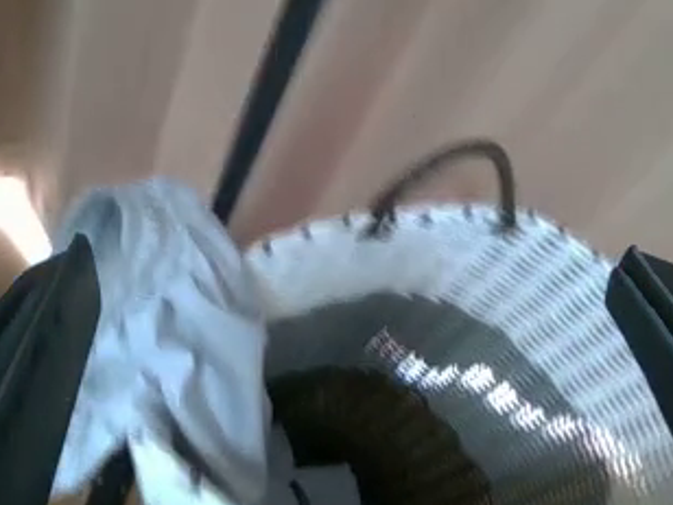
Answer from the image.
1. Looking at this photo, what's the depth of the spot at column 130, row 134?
80.5 centimetres
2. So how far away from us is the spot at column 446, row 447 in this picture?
83.0 centimetres
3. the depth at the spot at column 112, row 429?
43.1 centimetres
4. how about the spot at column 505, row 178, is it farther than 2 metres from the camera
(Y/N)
N
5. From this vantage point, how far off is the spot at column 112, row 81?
74.8 centimetres
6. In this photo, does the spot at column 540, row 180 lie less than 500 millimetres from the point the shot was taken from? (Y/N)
N
